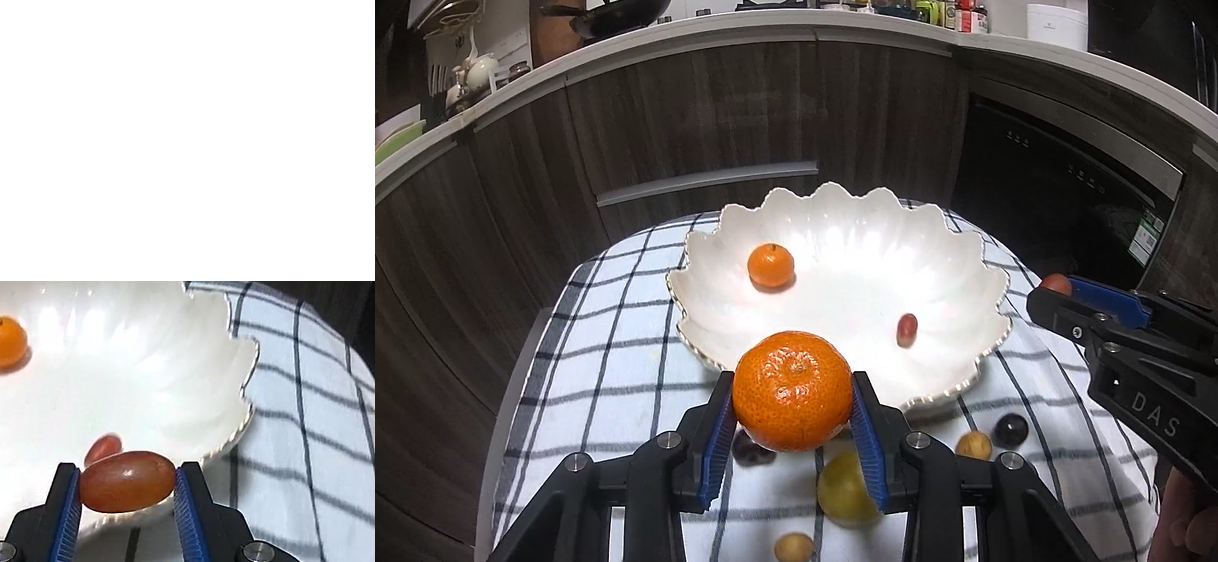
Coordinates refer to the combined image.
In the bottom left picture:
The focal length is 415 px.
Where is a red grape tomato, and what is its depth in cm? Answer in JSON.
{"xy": [128, 481], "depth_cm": 11.2}
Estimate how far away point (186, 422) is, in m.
0.28
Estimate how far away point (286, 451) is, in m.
0.27
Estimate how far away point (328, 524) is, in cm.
21.9
